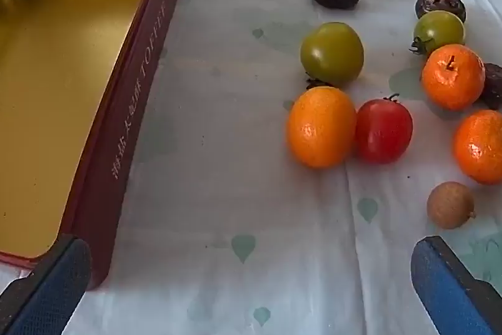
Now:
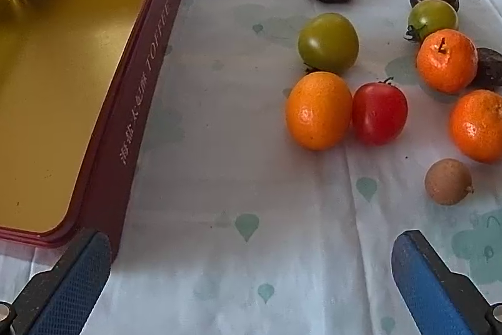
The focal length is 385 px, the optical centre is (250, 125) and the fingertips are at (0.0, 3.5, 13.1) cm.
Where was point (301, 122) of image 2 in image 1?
[303, 140]
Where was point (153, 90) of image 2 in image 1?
[147, 97]
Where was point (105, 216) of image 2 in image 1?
[96, 233]
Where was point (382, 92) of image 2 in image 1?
[387, 110]
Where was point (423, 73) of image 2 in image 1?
[428, 89]
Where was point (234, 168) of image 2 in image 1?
[232, 185]
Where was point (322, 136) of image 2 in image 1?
[324, 154]
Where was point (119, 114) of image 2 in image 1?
[113, 123]
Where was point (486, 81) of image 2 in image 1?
[491, 99]
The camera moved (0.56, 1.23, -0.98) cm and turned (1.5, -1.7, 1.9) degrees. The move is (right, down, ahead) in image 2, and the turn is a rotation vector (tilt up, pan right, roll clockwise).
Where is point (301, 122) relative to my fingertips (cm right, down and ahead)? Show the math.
Match in image 1: (303, 140)
Lens distortion: small
Without the rotation = (303, 140) rotated by (-1.5, 1.7, -1.9) degrees = (315, 148)
Parallax in y = 148 − 122 = 26 px
Pixels from centre = 148 − 125 = 23 px
Depth = (focal length × move down − pixels from centre × move ahead) ÷ parallax = (385 × 1.23 − 23 × (-0.98)) ÷ 26 = (473.55 − (-22.54)) ÷ 26 = 496.09 ÷ 26 = 19.1 cm
Right of the camera = (x − centre x) × depth ÷ focal length = (301 − 250) × 19.1 ÷ 385 = 2.5 cm
Down from the camera = (y − centre y) × depth ÷ focal length = (122 − 125) × 19.1 ÷ 385 = -0.1 cm
Offset = (right, down, depth) − fingertips = (2.5, -0.1, 19.1) − (0.0, 3.5, 13.1) = (2.5, -3.6, 6.0) cm
Is that point where the fingertips would close? no
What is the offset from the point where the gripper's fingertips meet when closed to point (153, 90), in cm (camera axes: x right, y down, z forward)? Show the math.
Match in image 1: (147, 97)
Lens distortion: small
Without the rotation = (147, 97) rotated by (-1.5, 1.7, -1.9) degrees = (159, 110)
Parallax in y = 110 − 90 = 20 px
Pixels from centre = 110 − 125 = -15 px
Depth = (focal length × move down − pixels from centre × move ahead) ÷ parallax = (385 × 1.23 − (-15) × (-0.98)) ÷ 20 = (473.55 − 14.7) ÷ 20 = 458.85 ÷ 20 = 22.9 cm
Right of the camera = (x − centre x) × depth ÷ focal length = (153 − 250) × 22.9 ÷ 385 = -5.8 cm
Down from the camera = (y − centre y) × depth ÷ focal length = (90 − 125) × 22.9 ÷ 385 = -2.1 cm
Offset = (right, down, depth) − fingertips = (-5.8, -2.1, 22.9) − (0.0, 3.5, 13.1) = (-5.8, -5.6, 9.8) cm
Is that point where the fingertips would close? no
